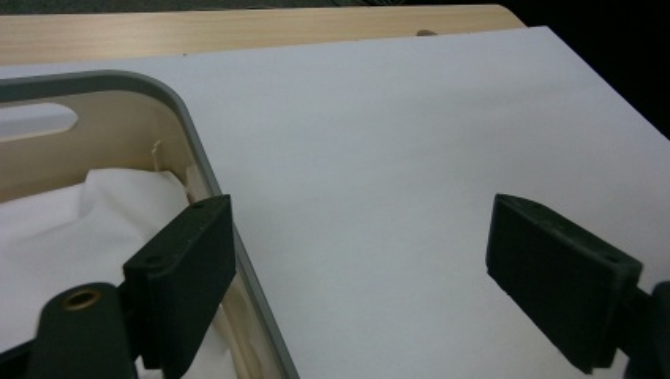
For this image, determine the depth of the spot at pixel (337, 125).
Answer:
13.3 in
Is the spot at pixel (139, 21) or the spot at pixel (387, 261) the nearer one?
Answer:
the spot at pixel (387, 261)
How far does the camera sit from the spot at pixel (122, 228)?
Answer:
7.7 in
What's the distance from my viewpoint to the spot at pixel (184, 223)?
Answer:
3.1 in
Need the closer of the spot at pixel (669, 176) and the spot at pixel (252, 291) to the camera.
Answer:
the spot at pixel (252, 291)
Length of the straight line joining the spot at pixel (122, 228) and the spot at pixel (669, 176)?
Answer:
24.5 in
How far from the spot at pixel (184, 223) is the spot at pixel (139, 21)?
Answer:
15.6 in
